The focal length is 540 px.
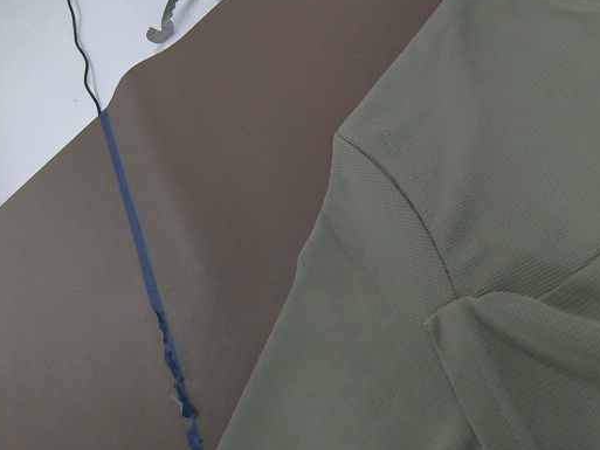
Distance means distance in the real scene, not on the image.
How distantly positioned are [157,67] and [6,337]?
0.896 feet

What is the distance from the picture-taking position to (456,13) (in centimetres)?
31.9

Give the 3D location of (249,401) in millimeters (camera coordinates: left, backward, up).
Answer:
(31, -337, -109)

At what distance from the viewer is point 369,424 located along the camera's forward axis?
292mm

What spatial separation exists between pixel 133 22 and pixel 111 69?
64 millimetres

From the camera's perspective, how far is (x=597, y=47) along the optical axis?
0.886ft

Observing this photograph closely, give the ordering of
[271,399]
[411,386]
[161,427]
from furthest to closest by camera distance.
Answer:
1. [161,427]
2. [271,399]
3. [411,386]

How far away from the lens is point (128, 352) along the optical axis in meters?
0.405

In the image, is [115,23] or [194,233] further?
[115,23]

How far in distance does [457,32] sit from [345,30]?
0.079 metres

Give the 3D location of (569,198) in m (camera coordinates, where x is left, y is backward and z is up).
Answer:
(-0.133, -0.262, 0.013)

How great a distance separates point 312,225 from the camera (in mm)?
342

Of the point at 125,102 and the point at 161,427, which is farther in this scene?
the point at 125,102

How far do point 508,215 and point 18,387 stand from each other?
16.52 inches

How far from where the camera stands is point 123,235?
438mm

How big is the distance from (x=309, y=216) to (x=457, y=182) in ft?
0.318

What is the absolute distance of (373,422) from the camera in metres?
0.292

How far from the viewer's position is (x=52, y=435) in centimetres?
43.0

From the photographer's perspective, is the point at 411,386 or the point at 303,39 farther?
the point at 303,39

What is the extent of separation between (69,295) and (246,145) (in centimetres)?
20.3

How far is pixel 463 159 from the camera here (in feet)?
0.972

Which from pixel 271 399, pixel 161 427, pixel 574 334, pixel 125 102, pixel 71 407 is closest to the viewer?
pixel 574 334

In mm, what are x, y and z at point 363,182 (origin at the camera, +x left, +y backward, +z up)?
(-38, -327, 26)
